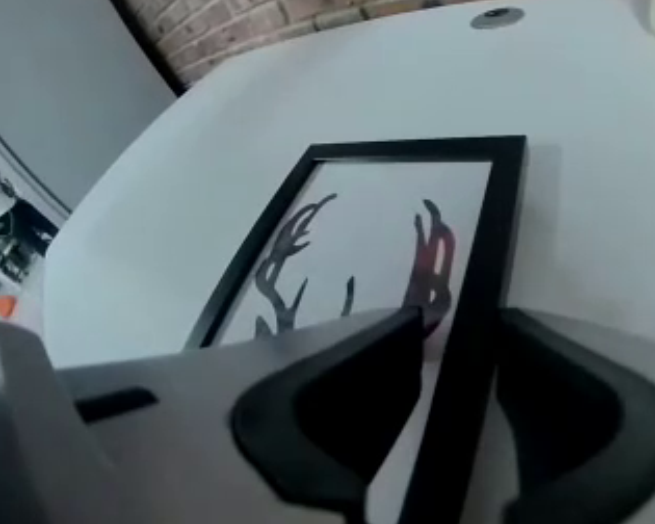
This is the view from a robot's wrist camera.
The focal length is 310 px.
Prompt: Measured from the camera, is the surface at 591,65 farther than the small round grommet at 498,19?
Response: No.

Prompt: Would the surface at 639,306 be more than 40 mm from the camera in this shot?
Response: Yes.

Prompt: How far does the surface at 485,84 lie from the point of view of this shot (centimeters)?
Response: 18 cm.

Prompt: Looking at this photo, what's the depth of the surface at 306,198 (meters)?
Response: 0.22 m.

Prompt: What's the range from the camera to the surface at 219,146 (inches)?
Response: 15 in.

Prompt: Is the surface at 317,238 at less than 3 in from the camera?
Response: No.

